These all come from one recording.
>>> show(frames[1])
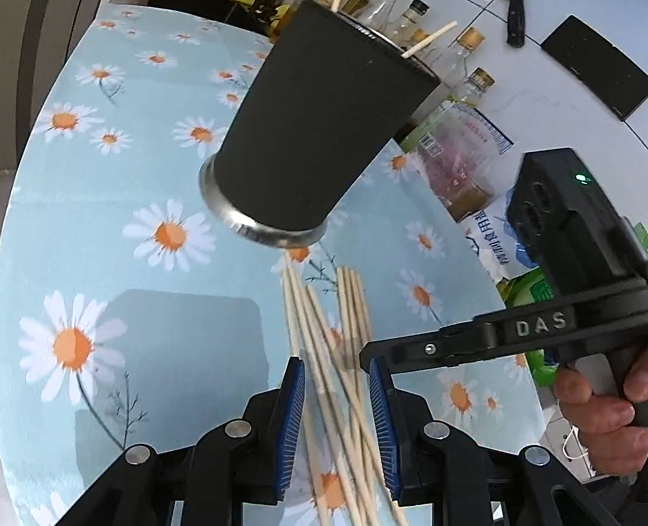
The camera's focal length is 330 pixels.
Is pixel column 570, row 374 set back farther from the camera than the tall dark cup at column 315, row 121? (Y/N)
N.
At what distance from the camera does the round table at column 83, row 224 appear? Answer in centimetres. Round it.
17
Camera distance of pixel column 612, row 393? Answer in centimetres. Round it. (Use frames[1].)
11
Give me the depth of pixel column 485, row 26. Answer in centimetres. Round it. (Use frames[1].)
41
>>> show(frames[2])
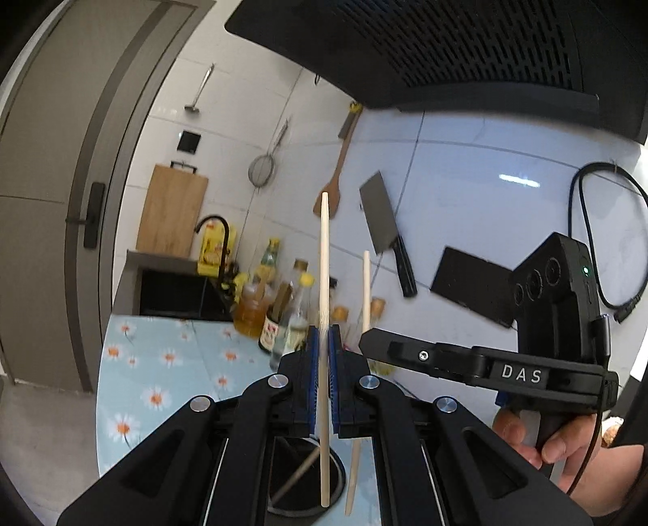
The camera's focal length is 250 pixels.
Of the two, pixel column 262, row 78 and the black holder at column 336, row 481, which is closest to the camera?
black holder at column 336, row 481
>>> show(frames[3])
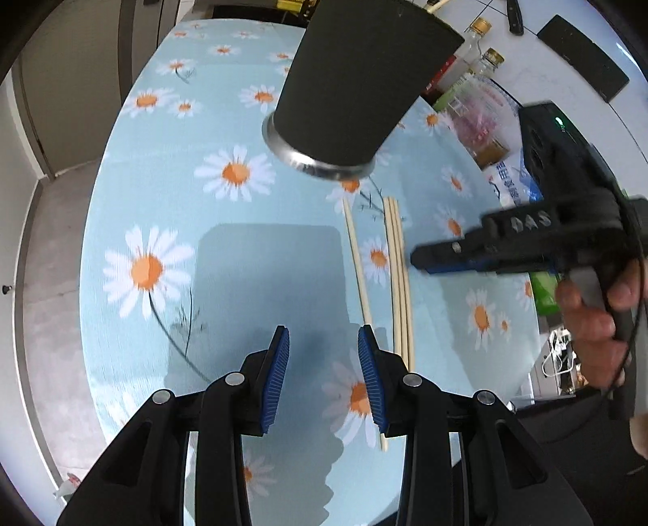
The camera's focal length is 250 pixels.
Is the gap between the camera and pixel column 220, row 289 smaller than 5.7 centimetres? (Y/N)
N.
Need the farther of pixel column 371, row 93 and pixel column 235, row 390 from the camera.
pixel column 371, row 93
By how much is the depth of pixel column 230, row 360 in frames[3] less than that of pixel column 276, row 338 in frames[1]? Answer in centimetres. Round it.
8
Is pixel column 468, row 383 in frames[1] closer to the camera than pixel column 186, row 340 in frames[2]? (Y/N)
Y.
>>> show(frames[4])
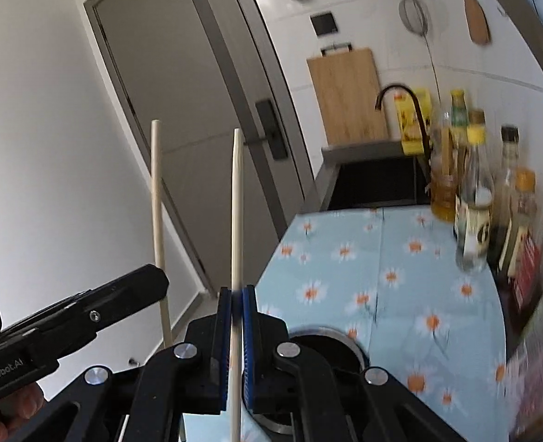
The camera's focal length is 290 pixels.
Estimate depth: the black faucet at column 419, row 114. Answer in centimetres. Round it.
82
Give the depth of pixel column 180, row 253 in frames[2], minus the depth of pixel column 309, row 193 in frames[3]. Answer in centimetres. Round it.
77
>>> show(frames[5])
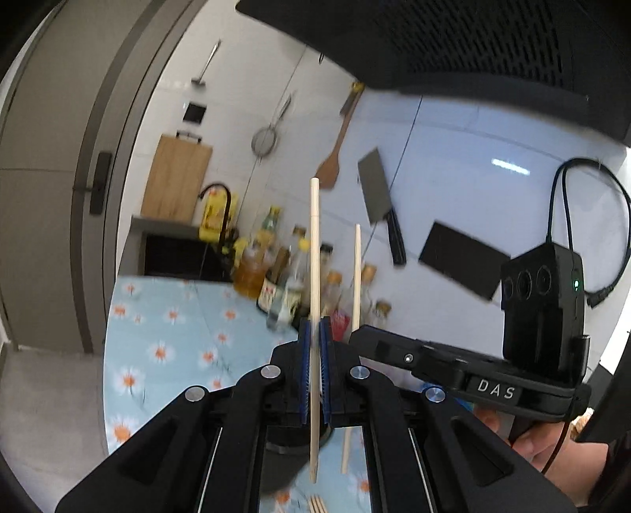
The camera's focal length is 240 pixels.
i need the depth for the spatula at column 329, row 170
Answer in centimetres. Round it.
67
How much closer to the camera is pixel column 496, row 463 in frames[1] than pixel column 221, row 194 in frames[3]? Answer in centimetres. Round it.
10
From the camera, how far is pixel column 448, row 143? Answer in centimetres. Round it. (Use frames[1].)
40
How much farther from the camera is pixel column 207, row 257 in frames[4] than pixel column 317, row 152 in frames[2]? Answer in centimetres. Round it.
103
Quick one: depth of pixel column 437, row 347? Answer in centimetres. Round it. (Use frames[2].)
12
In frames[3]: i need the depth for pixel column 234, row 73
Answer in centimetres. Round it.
23
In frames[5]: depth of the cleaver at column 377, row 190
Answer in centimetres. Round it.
54
